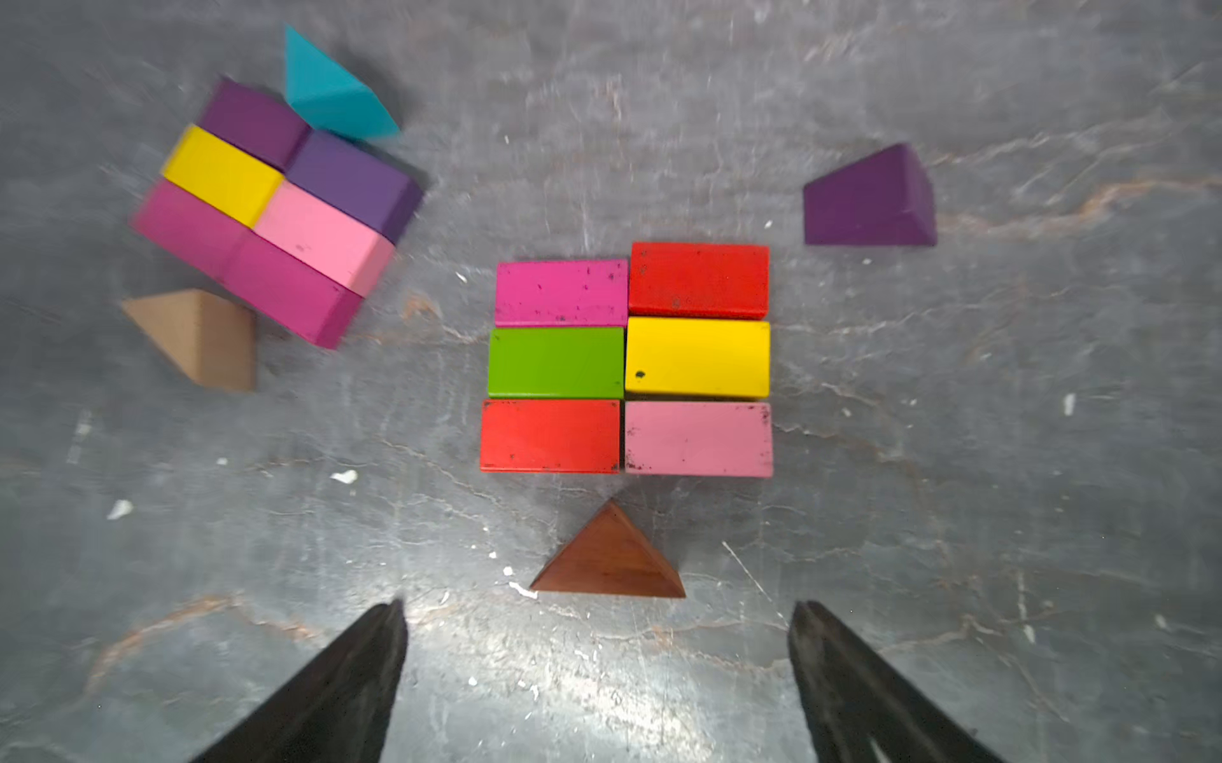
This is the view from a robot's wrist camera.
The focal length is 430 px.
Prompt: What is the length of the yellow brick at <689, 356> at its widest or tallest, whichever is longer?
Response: 6.0 centimeters

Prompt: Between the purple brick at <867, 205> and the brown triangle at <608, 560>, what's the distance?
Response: 17.3 centimeters

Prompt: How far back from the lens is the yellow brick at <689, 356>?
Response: 18.2 centimeters

